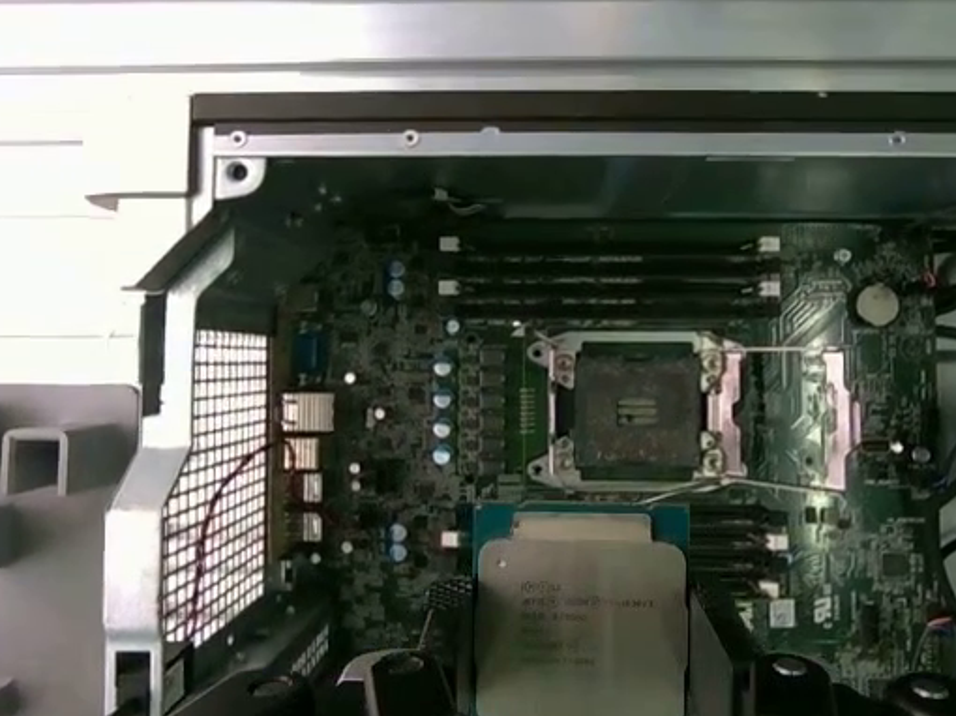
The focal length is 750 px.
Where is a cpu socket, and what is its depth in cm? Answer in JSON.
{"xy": [642, 403], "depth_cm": 35.2}
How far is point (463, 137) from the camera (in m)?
0.211
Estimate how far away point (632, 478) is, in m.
0.351
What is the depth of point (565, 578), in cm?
15.2
